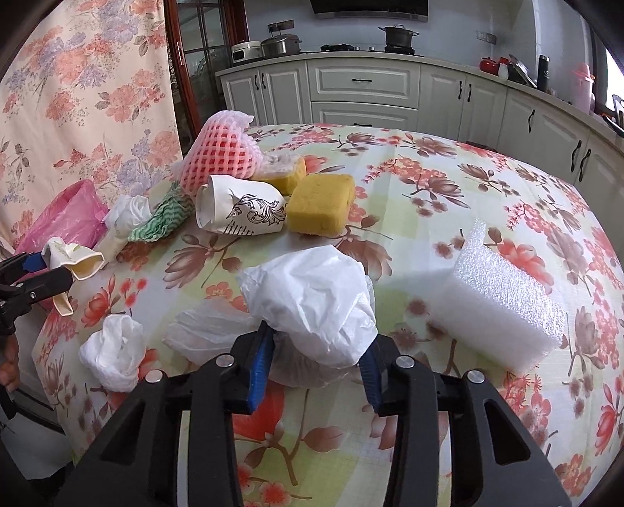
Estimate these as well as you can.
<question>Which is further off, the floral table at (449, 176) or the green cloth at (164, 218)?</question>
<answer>In this photo, of the floral table at (449, 176) and the green cloth at (164, 218), the more distant one is the floral table.</answer>
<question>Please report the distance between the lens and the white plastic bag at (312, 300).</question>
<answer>The depth of the white plastic bag at (312, 300) is 9.3 cm.</answer>
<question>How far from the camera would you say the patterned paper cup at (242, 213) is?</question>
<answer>The distance from the camera to the patterned paper cup at (242, 213) is 19.0 cm.</answer>
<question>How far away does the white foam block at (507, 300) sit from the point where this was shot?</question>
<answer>The depth at the white foam block at (507, 300) is 9.0 cm.</answer>
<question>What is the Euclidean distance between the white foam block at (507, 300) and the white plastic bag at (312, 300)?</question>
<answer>The segment joining the white foam block at (507, 300) and the white plastic bag at (312, 300) has a length of 9.7 cm.</answer>
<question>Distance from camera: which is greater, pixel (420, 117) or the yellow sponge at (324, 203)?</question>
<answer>For pixel (420, 117) versus the yellow sponge at (324, 203), the deeper object is pixel (420, 117).</answer>
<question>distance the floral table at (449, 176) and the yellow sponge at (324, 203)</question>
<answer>The Euclidean distance from the floral table at (449, 176) to the yellow sponge at (324, 203) measures 19.6 cm.</answer>
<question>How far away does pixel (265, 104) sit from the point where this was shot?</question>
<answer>Pixel (265, 104) lies at roughly 154.3 cm from the camera.</answer>
